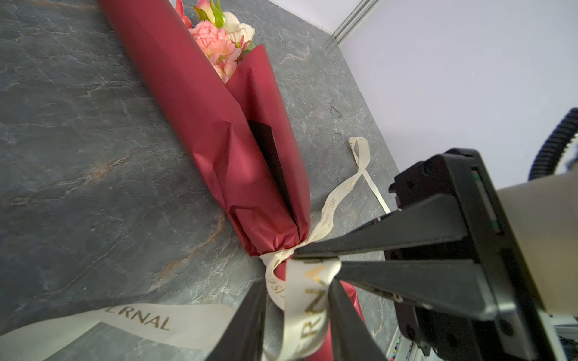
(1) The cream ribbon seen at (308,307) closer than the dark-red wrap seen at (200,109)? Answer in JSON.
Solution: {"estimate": true}
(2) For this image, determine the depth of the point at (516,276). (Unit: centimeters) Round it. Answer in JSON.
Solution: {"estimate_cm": 9}
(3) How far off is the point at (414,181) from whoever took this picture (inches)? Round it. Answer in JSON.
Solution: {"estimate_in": 5}
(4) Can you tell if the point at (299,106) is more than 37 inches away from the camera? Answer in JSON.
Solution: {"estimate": false}
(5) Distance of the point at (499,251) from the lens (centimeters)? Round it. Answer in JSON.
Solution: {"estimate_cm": 9}
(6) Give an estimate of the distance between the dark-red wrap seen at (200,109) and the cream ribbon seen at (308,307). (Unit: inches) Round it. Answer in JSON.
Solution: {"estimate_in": 6}
